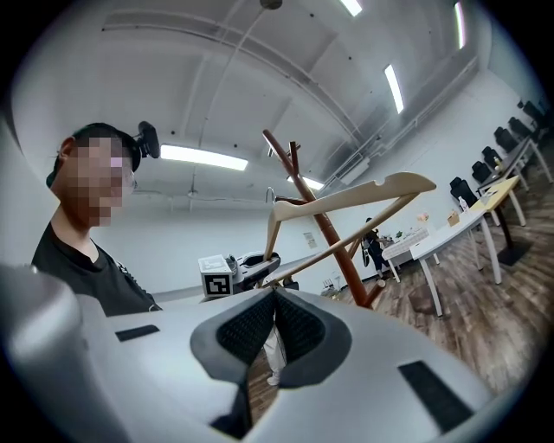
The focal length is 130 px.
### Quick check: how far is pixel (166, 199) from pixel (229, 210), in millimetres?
Roughly 1368 millimetres.

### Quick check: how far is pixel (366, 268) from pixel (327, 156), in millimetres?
Roughly 3229 millimetres.

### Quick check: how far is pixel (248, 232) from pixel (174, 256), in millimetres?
Roughly 1599 millimetres.

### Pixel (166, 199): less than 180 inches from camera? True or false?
true

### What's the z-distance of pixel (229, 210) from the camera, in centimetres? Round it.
It's roughly 297 centimetres from the lens.

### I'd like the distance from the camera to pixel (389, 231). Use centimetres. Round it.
That's 272 centimetres.

